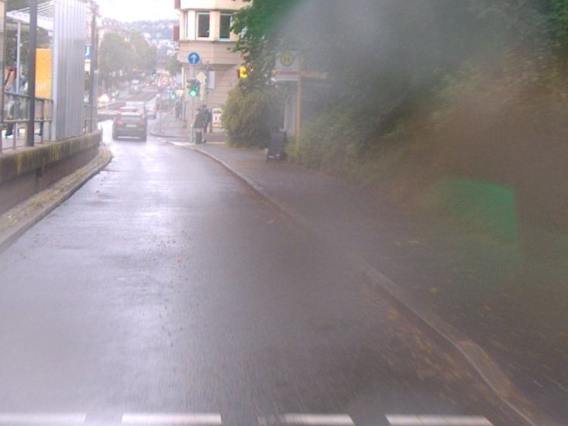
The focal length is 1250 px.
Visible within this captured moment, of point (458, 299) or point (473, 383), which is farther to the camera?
point (458, 299)

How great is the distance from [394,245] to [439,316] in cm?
505

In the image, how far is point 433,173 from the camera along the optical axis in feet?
67.4

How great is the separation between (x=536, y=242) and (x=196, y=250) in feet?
12.4

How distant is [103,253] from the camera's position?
13.7m

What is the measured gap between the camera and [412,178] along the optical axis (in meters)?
21.8

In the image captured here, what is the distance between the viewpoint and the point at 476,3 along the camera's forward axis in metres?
19.8

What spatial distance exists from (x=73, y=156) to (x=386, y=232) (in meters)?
17.4

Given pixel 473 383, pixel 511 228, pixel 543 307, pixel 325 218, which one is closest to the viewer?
pixel 473 383

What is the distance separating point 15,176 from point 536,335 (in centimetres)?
1164

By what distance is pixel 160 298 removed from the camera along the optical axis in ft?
35.1

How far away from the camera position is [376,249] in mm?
13833

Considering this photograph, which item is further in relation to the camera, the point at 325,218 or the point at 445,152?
the point at 445,152

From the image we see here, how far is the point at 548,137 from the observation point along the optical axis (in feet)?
56.3

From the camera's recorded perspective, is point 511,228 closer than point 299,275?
No

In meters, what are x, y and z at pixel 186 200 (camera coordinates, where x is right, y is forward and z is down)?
(-1.82, 23.25, -0.23)

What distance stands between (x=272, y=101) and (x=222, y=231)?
127 feet

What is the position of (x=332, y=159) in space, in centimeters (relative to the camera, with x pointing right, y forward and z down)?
(122, 3173, -128)

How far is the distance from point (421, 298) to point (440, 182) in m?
10.2

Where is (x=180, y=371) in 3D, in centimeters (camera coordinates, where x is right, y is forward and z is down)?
(-64, 775, 92)

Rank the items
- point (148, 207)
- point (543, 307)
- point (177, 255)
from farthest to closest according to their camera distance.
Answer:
1. point (148, 207)
2. point (177, 255)
3. point (543, 307)

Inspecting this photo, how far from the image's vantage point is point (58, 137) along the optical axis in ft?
91.1

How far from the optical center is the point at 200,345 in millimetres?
8614
